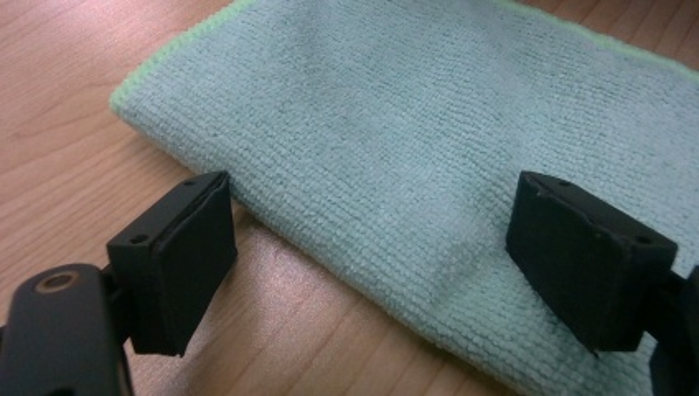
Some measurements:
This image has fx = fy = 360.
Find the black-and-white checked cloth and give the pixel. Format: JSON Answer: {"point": null}
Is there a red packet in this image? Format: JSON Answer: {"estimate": false}
